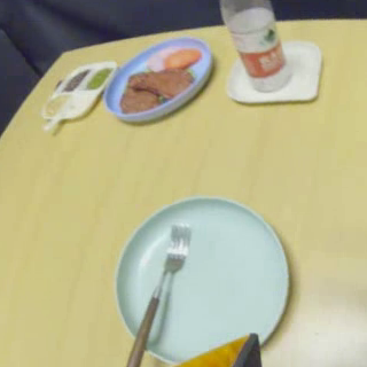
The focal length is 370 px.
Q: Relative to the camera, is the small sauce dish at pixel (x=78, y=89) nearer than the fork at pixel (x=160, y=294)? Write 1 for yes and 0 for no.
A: 0
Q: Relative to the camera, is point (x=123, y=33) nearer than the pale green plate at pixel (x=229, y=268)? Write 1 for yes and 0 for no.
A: 0
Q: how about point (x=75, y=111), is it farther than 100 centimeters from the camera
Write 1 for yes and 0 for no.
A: 0
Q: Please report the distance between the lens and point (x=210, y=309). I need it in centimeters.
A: Approximately 37.2 centimeters.
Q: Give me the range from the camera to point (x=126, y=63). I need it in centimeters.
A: 67.1 centimeters, roughly.
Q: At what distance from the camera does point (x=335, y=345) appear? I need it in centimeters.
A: 29.4 centimeters, roughly.
